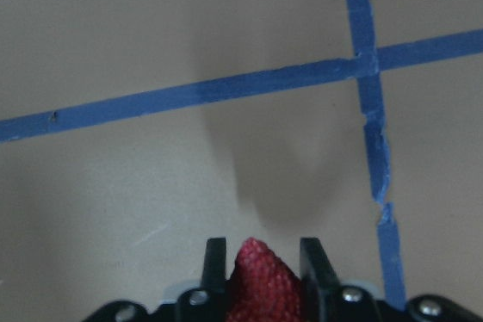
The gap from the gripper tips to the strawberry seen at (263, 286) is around 1.0 in.
